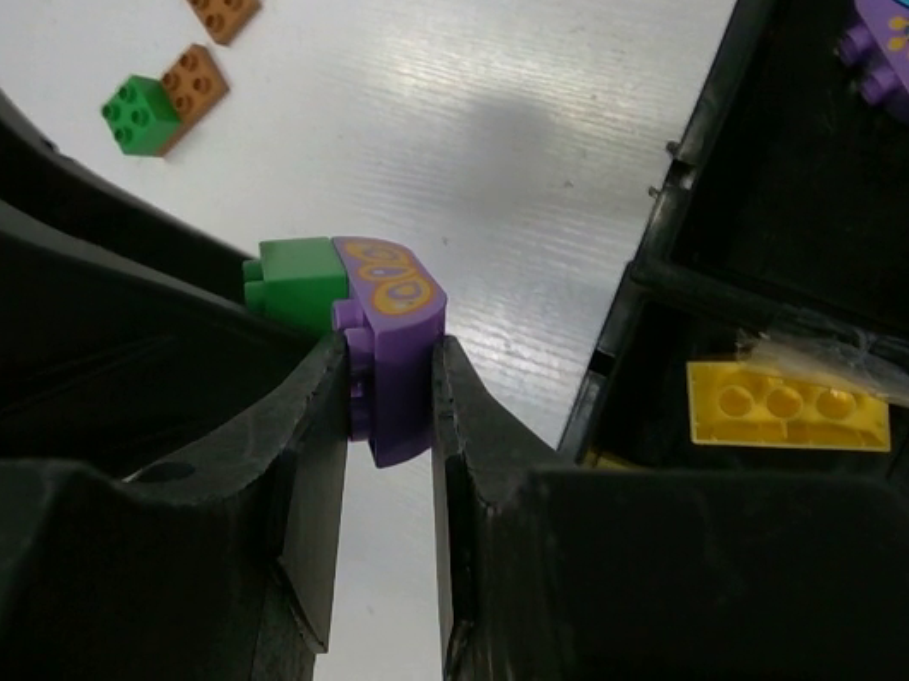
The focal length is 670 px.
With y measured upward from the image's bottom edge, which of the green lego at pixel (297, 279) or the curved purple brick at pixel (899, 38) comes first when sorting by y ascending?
the green lego
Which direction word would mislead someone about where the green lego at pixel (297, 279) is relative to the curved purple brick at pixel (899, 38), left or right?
right
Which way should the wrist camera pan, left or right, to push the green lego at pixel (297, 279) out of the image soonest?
right
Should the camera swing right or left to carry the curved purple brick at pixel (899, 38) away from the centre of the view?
left
